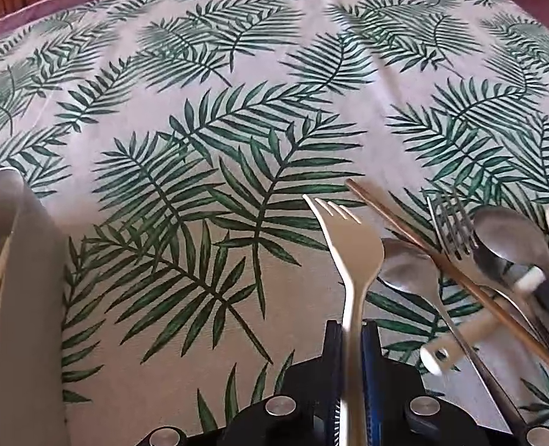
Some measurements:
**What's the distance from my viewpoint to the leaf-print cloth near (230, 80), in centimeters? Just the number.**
28.7

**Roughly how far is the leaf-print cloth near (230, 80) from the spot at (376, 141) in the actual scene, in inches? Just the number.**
5.1

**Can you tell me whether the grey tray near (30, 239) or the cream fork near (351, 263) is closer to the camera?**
cream fork

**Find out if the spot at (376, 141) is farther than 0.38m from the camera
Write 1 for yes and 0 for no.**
0

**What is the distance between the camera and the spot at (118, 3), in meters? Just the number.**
0.426

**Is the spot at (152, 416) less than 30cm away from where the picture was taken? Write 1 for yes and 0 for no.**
1

